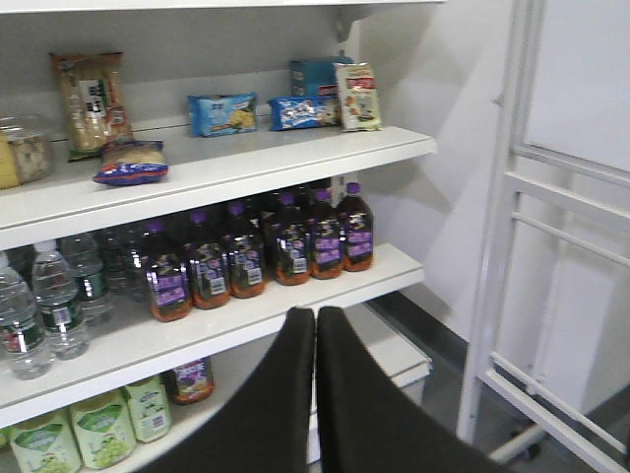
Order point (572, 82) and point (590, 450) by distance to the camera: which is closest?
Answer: Point (572, 82)
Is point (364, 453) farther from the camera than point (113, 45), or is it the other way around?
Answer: Point (113, 45)
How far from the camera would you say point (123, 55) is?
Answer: 946 millimeters
